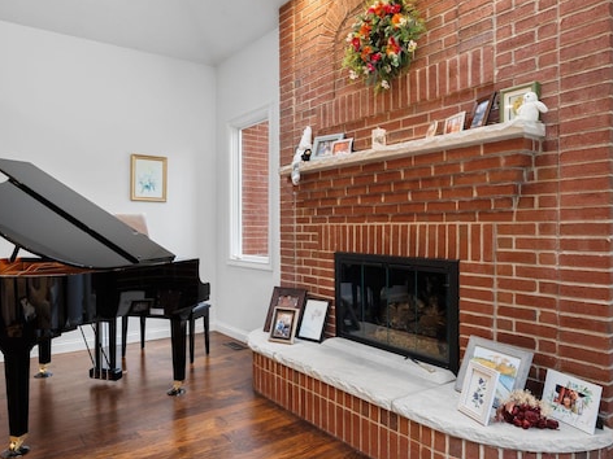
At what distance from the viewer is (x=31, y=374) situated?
137 inches

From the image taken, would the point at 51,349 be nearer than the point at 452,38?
No

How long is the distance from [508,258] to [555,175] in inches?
17.2

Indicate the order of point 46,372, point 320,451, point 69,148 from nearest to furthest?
point 320,451
point 46,372
point 69,148

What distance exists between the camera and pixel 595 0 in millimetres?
1898

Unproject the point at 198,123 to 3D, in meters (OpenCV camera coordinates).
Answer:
(-1.21, -1.17, 4.85)

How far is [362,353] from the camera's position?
9.14 feet

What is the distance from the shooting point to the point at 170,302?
284cm

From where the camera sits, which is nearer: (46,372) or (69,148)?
(46,372)

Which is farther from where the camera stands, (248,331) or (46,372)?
(248,331)

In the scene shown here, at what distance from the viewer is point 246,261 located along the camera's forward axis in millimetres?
4489

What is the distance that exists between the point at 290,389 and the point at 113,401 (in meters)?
1.21

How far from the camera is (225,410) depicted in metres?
2.82

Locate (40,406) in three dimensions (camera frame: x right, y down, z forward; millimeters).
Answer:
(-1747, 1164, 2864)

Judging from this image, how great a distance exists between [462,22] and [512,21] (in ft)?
0.97

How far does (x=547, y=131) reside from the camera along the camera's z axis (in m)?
2.06

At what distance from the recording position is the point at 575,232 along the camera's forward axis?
197cm

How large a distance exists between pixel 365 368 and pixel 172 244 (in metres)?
2.83

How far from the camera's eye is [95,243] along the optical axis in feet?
8.69

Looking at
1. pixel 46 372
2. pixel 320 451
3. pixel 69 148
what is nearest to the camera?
pixel 320 451

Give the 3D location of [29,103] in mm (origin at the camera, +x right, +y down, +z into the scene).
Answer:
(-2507, -1144, 3874)

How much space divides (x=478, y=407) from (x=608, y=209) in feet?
3.20

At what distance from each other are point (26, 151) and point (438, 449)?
3987 millimetres
